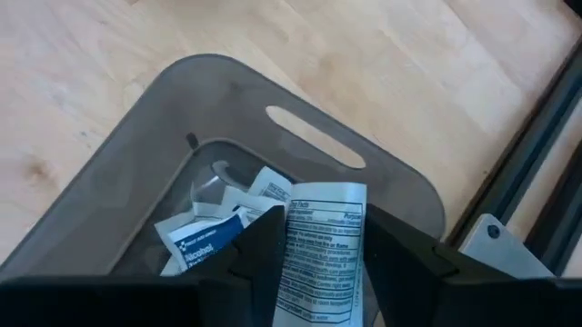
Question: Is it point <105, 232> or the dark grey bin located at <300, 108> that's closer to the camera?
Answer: Point <105, 232> sits closer.

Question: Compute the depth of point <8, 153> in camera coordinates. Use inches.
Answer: The camera is 6.9 inches from point <8, 153>.

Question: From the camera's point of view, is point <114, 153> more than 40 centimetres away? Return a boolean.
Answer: false

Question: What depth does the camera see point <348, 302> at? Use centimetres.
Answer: 9.0 centimetres from the camera.

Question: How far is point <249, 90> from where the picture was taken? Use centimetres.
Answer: Its depth is about 20.9 centimetres.

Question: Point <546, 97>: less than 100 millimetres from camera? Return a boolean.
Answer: false

